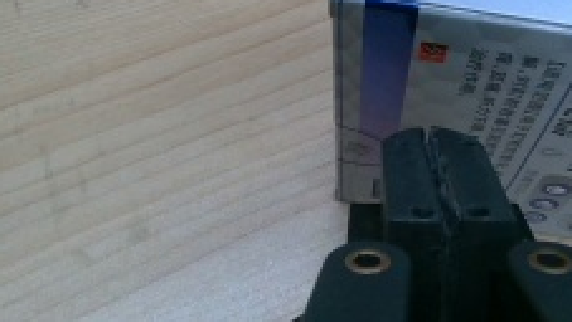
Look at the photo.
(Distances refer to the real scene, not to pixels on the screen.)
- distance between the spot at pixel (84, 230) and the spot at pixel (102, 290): 2.0 cm
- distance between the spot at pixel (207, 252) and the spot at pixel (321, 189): 3.8 cm
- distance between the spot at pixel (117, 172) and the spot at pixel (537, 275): 14.2 cm
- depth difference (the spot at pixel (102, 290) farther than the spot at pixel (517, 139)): 6.4 cm
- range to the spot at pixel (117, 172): 17.9 cm
